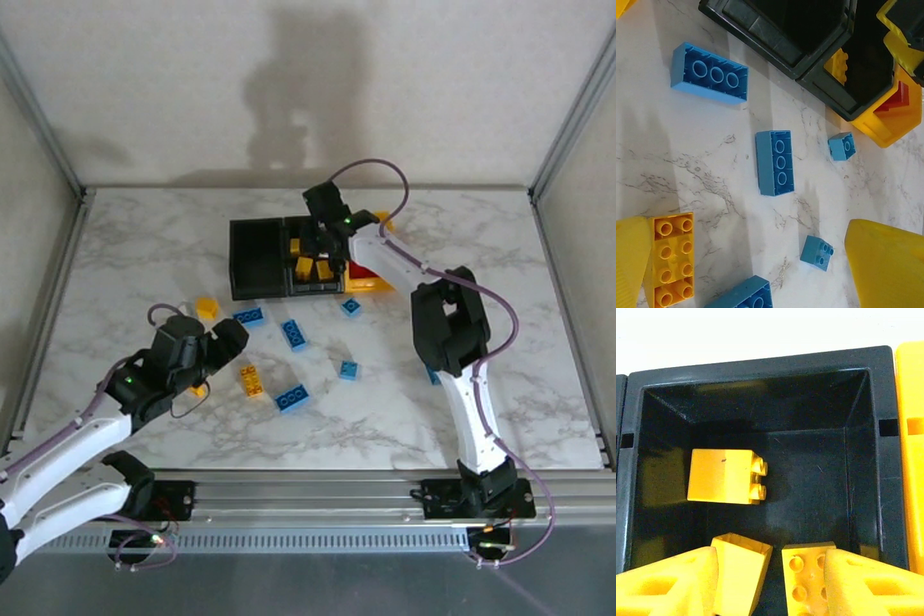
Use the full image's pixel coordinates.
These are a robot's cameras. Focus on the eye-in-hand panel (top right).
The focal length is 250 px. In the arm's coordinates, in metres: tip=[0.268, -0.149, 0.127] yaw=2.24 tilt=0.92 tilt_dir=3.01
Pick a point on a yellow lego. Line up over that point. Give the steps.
Yellow lego: pixel (673, 260)
Spot straight below the gripper: (638, 200)
Gap right in the picture: about 0.019 m
Gap up in the picture: about -0.042 m
Picture right, in the arm's axes = (cos(yaw), sin(yaw)) = (cos(2.24), sin(2.24)) = (-0.620, 0.784)
Picture up, in the arm's axes = (-sin(yaw), cos(yaw)) = (-0.784, -0.620)
Move = gap right * picture right + gap up * picture up = 0.019 * (-0.620, 0.784) + (-0.042) * (-0.784, -0.620) = (0.021, 0.041) m
Target = tip + move = (0.268, -0.149) + (0.021, 0.041) = (0.289, -0.108) m
Length of the move = sqrt(0.021^2 + 0.041^2) = 0.046 m
Lined up before moving (within 0.02 m)? 0.046 >= 0.02, so no
